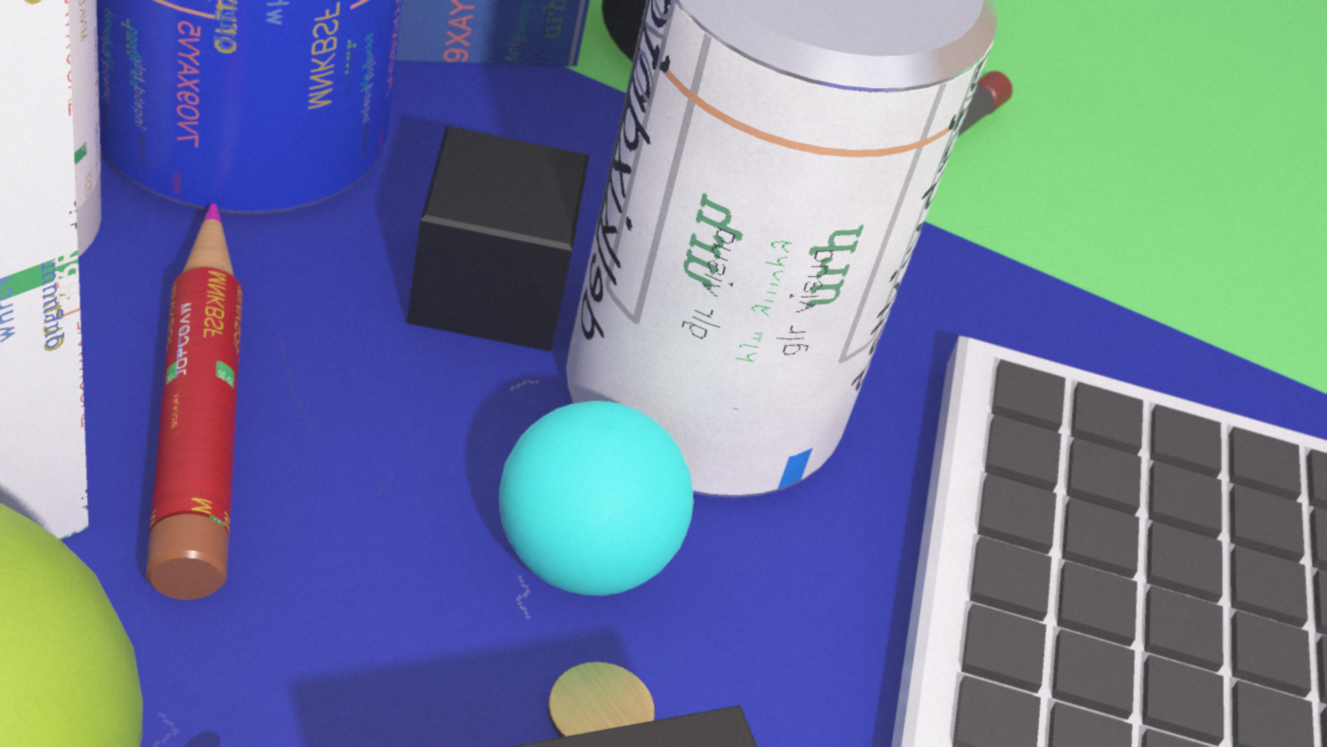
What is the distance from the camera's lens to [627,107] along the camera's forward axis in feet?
1.235

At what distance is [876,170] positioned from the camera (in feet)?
1.159

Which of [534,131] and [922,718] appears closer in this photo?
[922,718]

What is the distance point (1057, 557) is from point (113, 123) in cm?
23.8

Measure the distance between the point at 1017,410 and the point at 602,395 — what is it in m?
0.097

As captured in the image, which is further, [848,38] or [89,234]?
[89,234]

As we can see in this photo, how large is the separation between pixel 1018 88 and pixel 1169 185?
5.3 cm

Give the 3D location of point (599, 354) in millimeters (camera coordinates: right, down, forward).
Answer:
(-14, -4, 408)

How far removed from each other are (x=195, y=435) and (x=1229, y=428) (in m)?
0.239

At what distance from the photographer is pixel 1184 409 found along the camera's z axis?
45.1cm

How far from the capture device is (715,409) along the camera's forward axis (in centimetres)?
39.7

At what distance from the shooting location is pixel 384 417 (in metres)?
0.420

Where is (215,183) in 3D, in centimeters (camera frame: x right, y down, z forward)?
(-10.5, -4.4, 44.3)

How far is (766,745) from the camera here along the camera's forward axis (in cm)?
37.9

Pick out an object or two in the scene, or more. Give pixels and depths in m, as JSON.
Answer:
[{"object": "ball", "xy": [595, 498], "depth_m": 0.369}, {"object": "coin", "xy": [598, 700], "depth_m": 0.376}]

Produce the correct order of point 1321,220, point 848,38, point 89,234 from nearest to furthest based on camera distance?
point 848,38
point 89,234
point 1321,220

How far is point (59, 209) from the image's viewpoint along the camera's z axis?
0.320m

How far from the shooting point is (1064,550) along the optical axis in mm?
409
